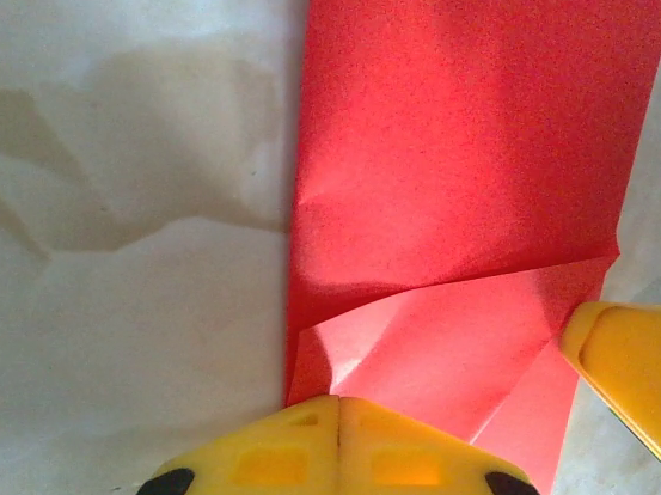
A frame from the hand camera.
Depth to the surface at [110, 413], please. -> around 7.1 cm
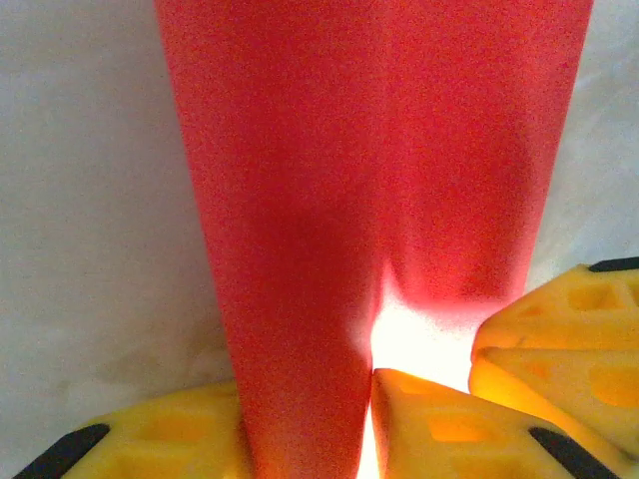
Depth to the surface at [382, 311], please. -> around 9.0 cm
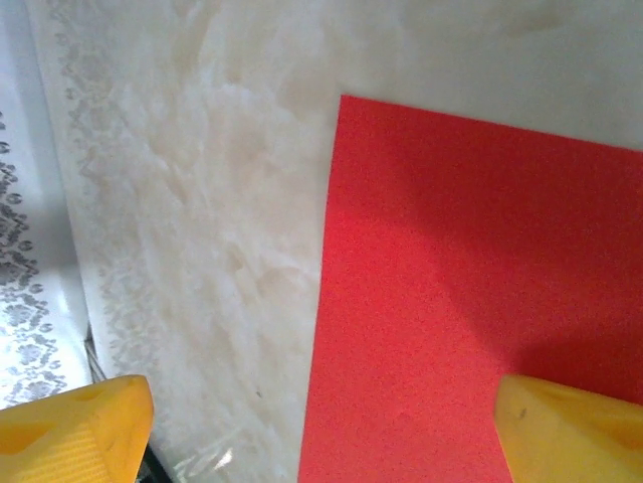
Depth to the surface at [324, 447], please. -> around 16.5 cm
